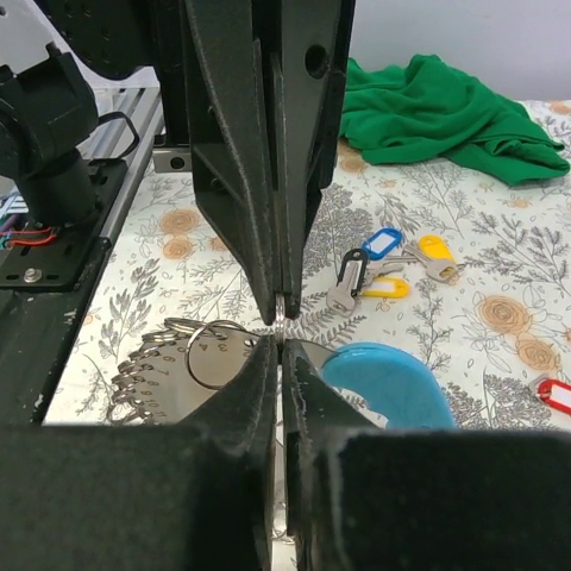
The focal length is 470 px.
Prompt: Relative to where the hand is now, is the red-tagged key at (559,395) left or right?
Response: Right

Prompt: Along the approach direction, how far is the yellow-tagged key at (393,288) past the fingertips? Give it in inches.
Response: Approx. 6.6 in

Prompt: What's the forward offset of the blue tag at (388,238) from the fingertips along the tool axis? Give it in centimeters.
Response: Approx. 22.8 cm

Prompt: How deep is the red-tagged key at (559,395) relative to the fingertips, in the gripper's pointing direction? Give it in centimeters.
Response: Approx. 6.4 cm

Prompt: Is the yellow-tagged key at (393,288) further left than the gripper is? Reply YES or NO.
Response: NO

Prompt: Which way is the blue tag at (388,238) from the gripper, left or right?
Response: Right

